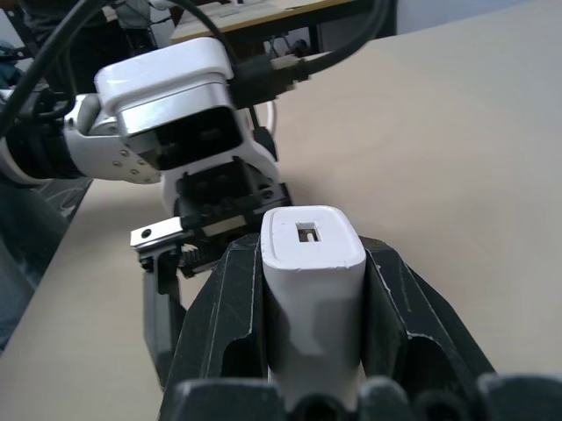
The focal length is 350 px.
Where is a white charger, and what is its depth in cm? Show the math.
Position in the image: (311, 264)
Edges: (268, 307), (362, 306)
Size in the image = sqrt((362 - 268)^2 + (307 - 306)^2) = 94 px
True size: about 2.0 cm
Distance = focal length * true size / size in the image = 350 * 2.0 / 94 = 7.4 cm
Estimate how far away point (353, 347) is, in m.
0.076
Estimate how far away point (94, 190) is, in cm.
35.6
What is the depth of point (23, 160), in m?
0.234
